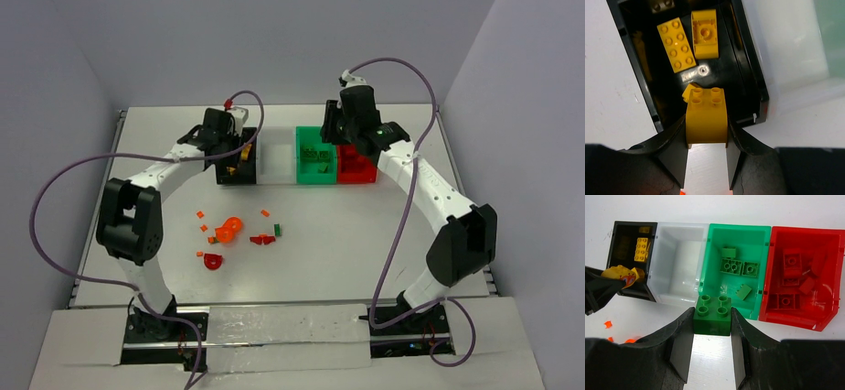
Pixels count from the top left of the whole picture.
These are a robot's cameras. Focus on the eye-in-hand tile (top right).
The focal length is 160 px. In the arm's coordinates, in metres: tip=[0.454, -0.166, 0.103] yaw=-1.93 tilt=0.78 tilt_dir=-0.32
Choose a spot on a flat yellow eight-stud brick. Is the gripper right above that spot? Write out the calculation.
Flat yellow eight-stud brick: pixel (677, 45)
Spot straight below the gripper: (708, 117)
Error right in the picture ≈ -0.046 m
Error up in the picture ≈ 0.080 m
Picture right, in the arm's axes = (cos(yaw), sin(yaw)) = (cos(-1.93), sin(-1.93)) = (-0.352, -0.936)
Picture up, in the arm's axes = (-sin(yaw), cos(yaw)) = (0.936, -0.352)
Move = error right × picture right + error up × picture up = -0.046 × (-0.352, -0.936) + 0.080 × (0.936, -0.352) = (0.091, 0.015) m
New position = tip + move = (0.454, -0.166) + (0.091, 0.015) = (0.545, -0.151) m
Length of the move = √(0.091² + 0.015²) = 0.092 m
Lined up (within 0.02 m)? 0.092 ≥ 0.02, so no
